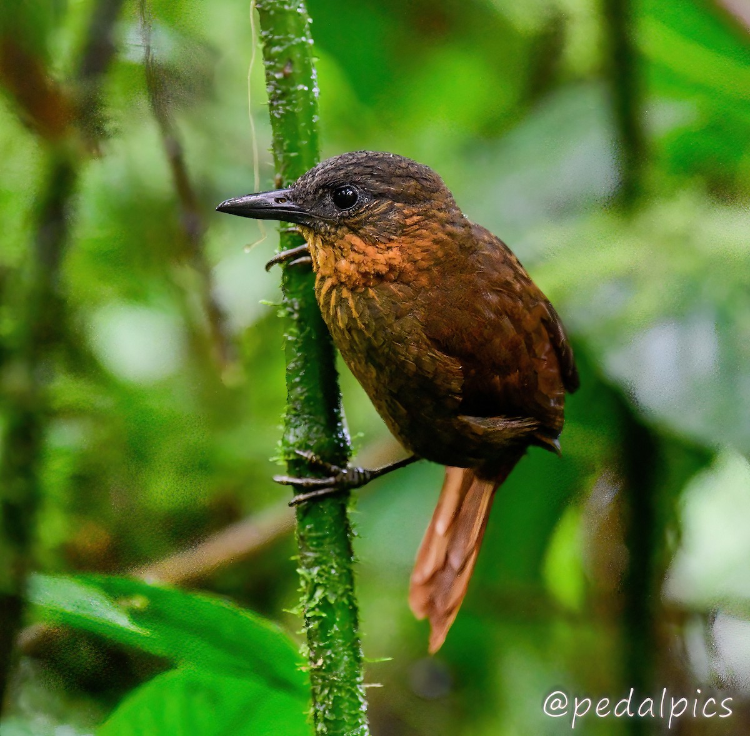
Along the camera's viewing axis, the brown bird is 271mm out.
